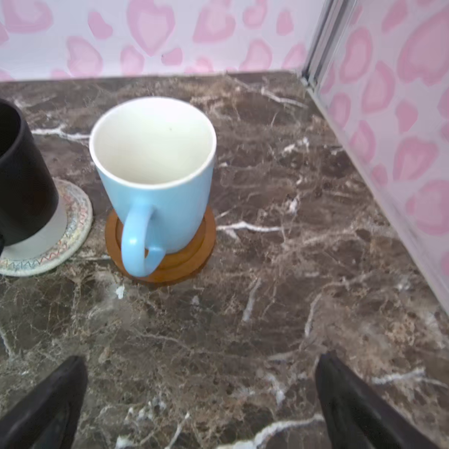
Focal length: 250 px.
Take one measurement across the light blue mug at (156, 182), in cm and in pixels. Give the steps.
True span ≈ 6.8 cm
Opposite edges: (108, 197), (212, 166)
Apparent span = √((212 − 108)² + (197 − 166)²) = 109 px
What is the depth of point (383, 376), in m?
0.202
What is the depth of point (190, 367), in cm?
19.9
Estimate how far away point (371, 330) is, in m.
0.220
